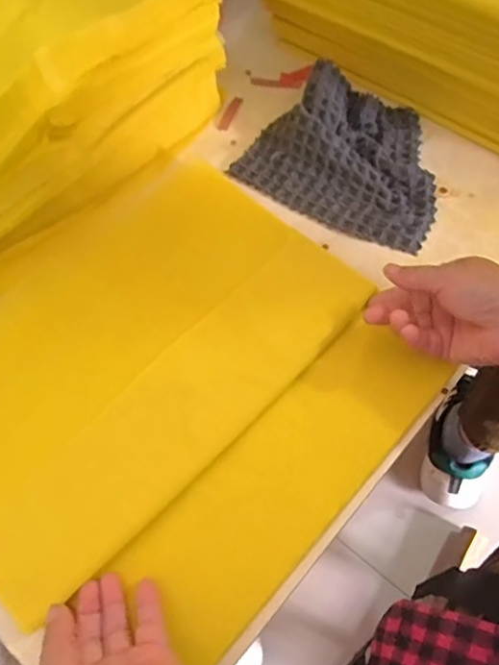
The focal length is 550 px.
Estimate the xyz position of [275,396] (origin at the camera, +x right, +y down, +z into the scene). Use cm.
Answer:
(2.2, 5.3, 42.8)

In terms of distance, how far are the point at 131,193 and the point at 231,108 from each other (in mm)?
150

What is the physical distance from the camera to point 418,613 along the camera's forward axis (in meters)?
0.307

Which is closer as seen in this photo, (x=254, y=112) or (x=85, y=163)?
(x=85, y=163)

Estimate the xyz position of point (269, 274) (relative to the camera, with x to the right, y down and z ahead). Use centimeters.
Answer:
(2.0, -4.6, 47.5)

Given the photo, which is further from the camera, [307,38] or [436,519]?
[436,519]

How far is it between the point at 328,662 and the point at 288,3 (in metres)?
0.763

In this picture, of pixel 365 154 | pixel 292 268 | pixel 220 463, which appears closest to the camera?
pixel 220 463

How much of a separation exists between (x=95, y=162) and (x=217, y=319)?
191 mm

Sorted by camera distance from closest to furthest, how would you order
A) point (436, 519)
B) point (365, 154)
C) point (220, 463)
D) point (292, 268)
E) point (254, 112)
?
point (220, 463), point (292, 268), point (365, 154), point (254, 112), point (436, 519)

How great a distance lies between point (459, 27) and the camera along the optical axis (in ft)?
1.471

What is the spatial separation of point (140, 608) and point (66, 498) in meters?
0.102

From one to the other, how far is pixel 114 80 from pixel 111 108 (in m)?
0.024

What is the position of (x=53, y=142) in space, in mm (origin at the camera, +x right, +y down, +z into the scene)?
(-154, -148, 473)

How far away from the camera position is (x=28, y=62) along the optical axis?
0.421 meters

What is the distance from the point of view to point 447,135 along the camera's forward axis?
0.549 m

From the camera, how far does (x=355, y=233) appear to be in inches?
19.63

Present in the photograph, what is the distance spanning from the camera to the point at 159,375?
451mm

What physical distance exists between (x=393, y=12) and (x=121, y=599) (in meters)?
0.507

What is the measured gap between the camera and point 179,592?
364mm

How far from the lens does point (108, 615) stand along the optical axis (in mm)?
354

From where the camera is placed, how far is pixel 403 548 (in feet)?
2.446

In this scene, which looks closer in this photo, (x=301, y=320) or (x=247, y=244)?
(x=301, y=320)
